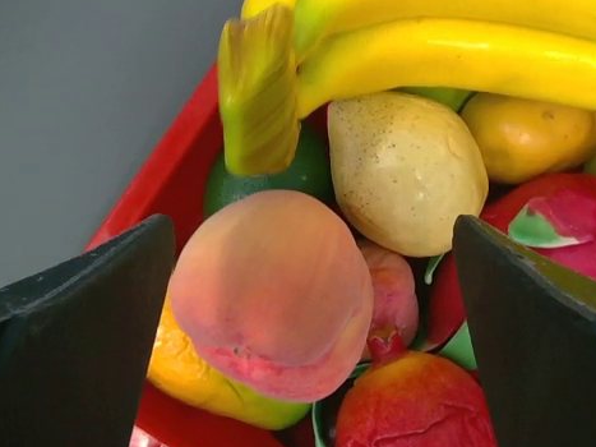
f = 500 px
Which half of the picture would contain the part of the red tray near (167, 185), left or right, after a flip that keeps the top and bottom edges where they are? Right
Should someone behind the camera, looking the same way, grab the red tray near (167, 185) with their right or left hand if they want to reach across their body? Right
